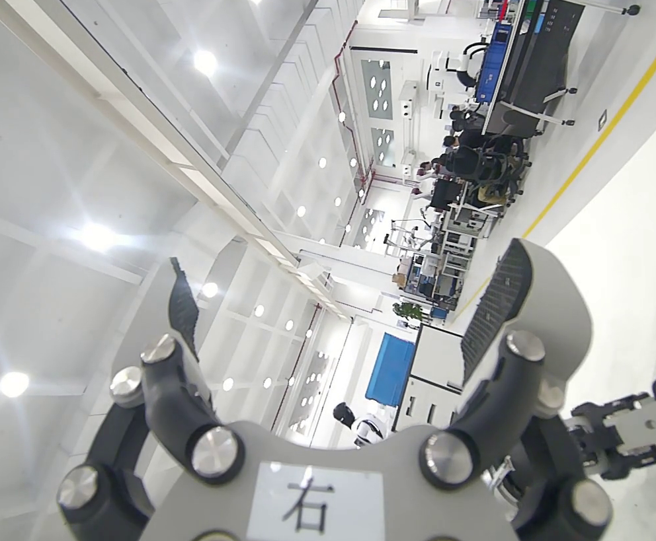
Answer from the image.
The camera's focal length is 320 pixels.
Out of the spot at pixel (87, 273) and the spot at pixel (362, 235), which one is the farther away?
the spot at pixel (362, 235)

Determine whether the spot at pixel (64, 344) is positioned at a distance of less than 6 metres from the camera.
yes

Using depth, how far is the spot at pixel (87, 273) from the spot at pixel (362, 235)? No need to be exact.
roughly 5.8 metres

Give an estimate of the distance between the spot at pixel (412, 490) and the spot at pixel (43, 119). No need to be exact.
roughly 3.8 metres

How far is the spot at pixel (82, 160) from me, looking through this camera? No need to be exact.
roughly 2.9 metres

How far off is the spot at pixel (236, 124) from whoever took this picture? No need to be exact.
roughly 4.5 metres

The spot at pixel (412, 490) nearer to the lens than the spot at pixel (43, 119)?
yes

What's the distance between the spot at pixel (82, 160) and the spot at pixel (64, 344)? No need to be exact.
roughly 2.0 metres

